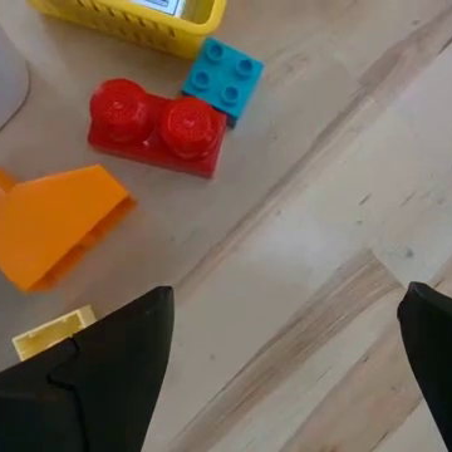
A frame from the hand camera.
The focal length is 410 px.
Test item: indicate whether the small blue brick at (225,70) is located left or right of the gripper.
Left
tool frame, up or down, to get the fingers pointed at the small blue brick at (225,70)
Up
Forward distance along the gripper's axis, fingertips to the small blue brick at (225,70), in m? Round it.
0.12 meters
